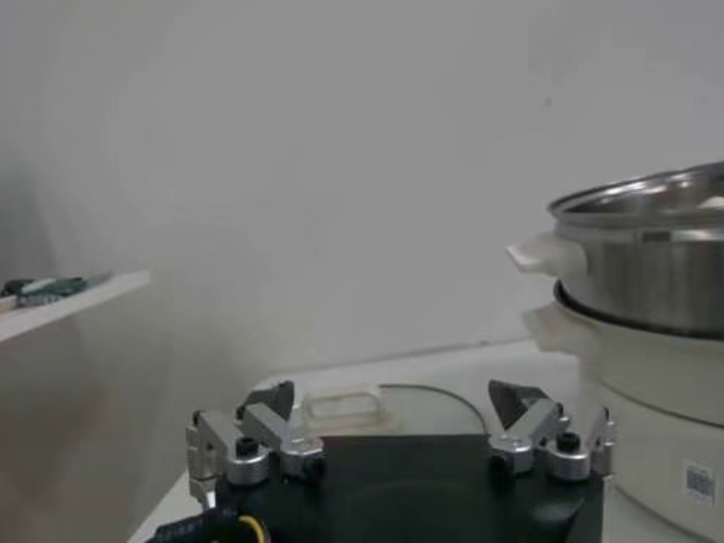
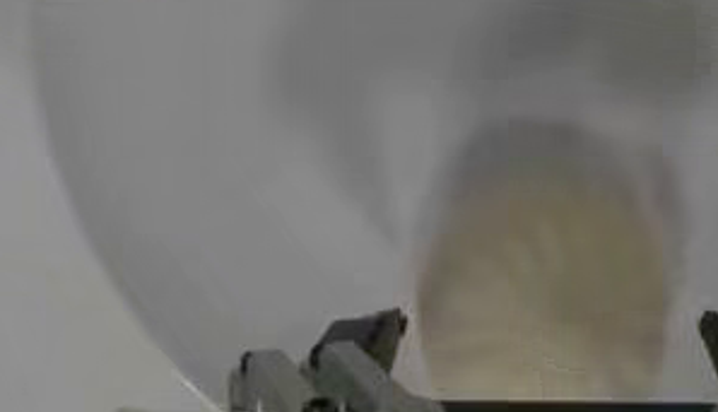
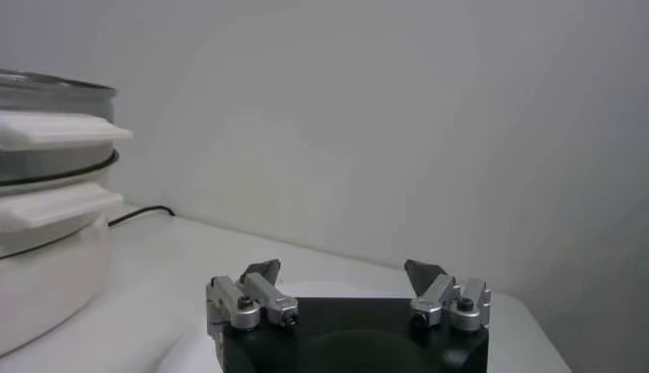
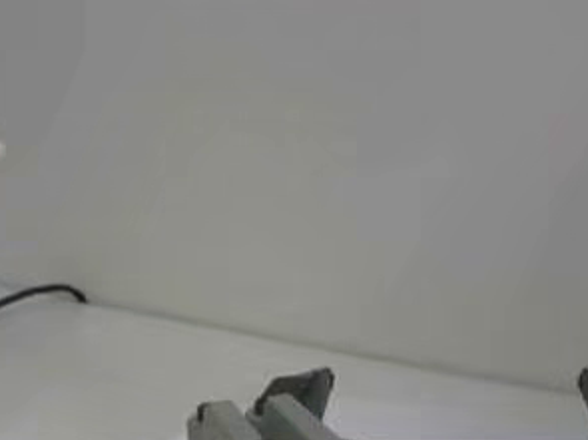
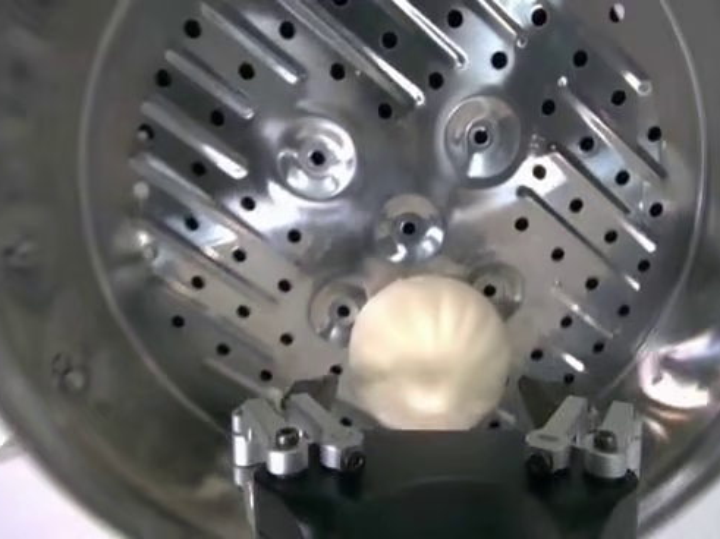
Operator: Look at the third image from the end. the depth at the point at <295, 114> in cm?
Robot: ~52.3 cm
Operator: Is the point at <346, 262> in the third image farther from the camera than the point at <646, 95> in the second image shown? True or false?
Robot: True
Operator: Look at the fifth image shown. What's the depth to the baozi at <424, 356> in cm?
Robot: ~22.7 cm
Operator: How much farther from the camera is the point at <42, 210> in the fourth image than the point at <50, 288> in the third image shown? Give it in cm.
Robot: 42.2 cm
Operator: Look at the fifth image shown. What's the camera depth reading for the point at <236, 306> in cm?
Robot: ~24.1 cm
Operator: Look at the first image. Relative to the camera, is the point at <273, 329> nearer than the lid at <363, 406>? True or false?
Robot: False
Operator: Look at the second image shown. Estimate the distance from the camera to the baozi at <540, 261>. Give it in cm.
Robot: ~25.1 cm
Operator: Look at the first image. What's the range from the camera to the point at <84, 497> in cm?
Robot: ~88.7 cm
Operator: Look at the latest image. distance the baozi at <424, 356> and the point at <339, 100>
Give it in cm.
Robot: ~12.3 cm
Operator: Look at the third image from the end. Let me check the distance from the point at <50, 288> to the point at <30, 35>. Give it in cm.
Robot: ~58.1 cm
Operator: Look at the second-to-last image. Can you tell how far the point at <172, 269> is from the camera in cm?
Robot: ~65.7 cm
